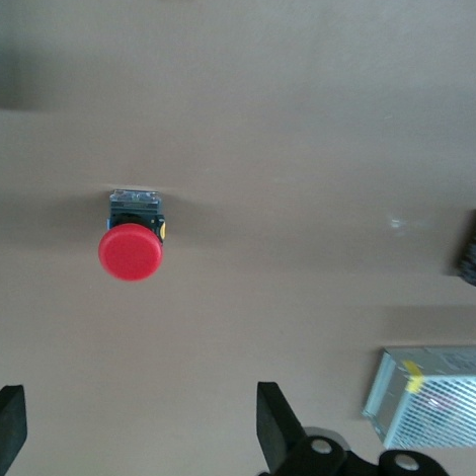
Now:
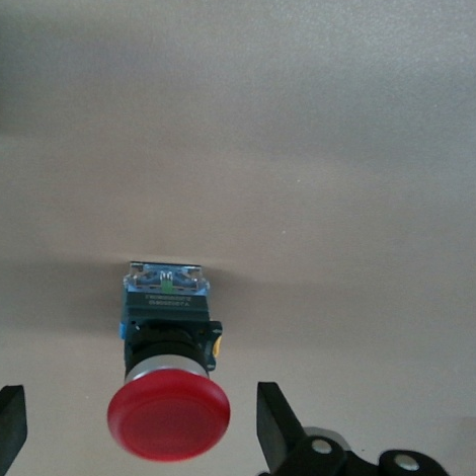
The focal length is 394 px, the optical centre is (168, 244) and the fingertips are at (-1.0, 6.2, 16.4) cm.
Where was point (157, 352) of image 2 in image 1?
[127, 222]
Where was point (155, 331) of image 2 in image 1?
[125, 216]
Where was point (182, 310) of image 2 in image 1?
[142, 209]
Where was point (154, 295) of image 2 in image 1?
[127, 202]
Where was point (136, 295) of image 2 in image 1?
[116, 202]
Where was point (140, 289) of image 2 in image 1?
[119, 200]
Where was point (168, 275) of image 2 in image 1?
[137, 196]
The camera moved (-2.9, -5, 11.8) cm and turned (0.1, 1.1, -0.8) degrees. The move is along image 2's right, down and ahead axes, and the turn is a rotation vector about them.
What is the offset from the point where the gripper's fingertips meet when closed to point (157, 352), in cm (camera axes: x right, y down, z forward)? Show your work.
Same point in image 1: (127, 222)
Lens distortion: small
Corrected for the turn = (127, 222) rotated by (-0.1, -1.1, 0.8) degrees = (120, 222)
Disparity in y = 222 − 352 = -130 px
Pixels from centre = 222 − 244 = -22 px
Depth = (focal length × move down − pixels from centre × move ahead) ÷ disparity = (394 × (-5) − (-22) × 11.8) ÷ (-130) = (-1970 − (-259.6)) ÷ (-130) = -1710.4 ÷ (-130) = 13.2 cm
Right of the camera = (x − centre x) × depth ÷ focal length = (157 − 168) × 13.2 ÷ 394 = -0.4 cm
Down from the camera = (y − centre y) × depth ÷ focal length = (352 − 244) × 13.2 ÷ 394 = 3.6 cm
Offset = (right, down, depth) − fingertips = (-0.4, 3.6, 13.2) − (-1.0, 6.2, 16.4) = (0.6, -2.6, -3.2) cm
Between the fingers? no
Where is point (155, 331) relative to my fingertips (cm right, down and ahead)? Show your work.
Same point in image 1: (125, 216)
Lens distortion: small
Corrected for the turn = (125, 216) rotated by (-0.1, -1.1, 0.8) degrees = (118, 216)
Disparity in y = 216 − 331 = -115 px
Pixels from centre = 216 − 244 = -28 px
Depth = (focal length × move down − pixels from centre × move ahead) ÷ disparity = (394 × (-5) − (-28) × 11.8) ÷ (-115) = (-1970 − (-330.4)) ÷ (-115) = -1639.6 ÷ (-115) = 14.3 cm
Right of the camera = (x − centre x) × depth ÷ focal length = (155 − 168) × 14.3 ÷ 394 = -0.5 cm
Down from the camera = (y − centre y) × depth ÷ focal length = (331 − 244) × 14.3 ÷ 394 = 3.2 cm
Offset = (right, down, depth) − fingertips = (-0.5, 3.2, 14.3) − (-1.0, 6.2, 16.4) = (0.5, -3.0, -2.1) cm
Between the fingers? no
